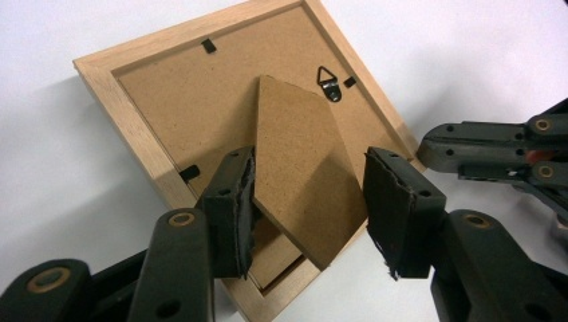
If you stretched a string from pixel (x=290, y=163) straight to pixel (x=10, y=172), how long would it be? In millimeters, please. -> 114 mm.
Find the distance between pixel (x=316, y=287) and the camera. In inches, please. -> 5.8 in.
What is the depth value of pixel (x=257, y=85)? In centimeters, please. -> 13.4 cm.
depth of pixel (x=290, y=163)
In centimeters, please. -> 9.0 cm.
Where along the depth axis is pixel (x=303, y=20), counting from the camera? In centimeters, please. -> 15.3 cm.
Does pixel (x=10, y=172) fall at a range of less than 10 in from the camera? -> Yes.
